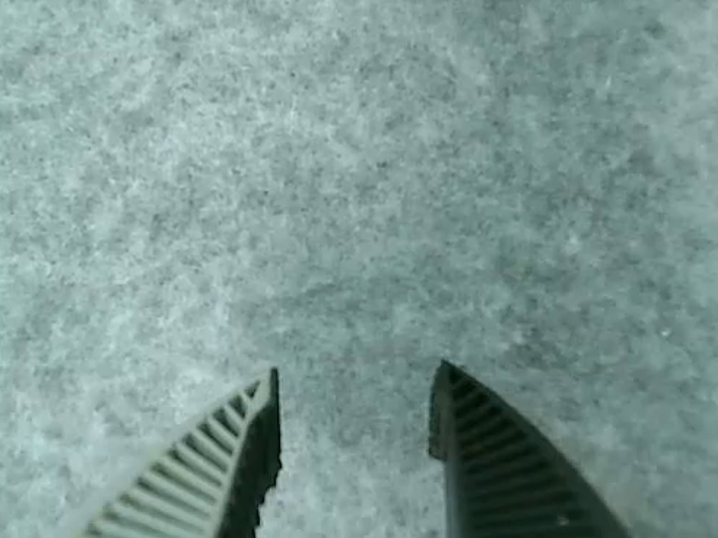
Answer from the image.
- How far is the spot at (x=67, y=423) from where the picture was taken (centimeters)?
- approximately 14.1 cm
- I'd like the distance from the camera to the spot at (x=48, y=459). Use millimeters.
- approximately 141 mm
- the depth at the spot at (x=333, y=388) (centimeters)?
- approximately 14.2 cm
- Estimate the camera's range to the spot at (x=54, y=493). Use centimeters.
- approximately 14.1 cm
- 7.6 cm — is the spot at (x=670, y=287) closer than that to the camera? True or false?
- false
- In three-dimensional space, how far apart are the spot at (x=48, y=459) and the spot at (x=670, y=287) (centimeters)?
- approximately 13.9 cm
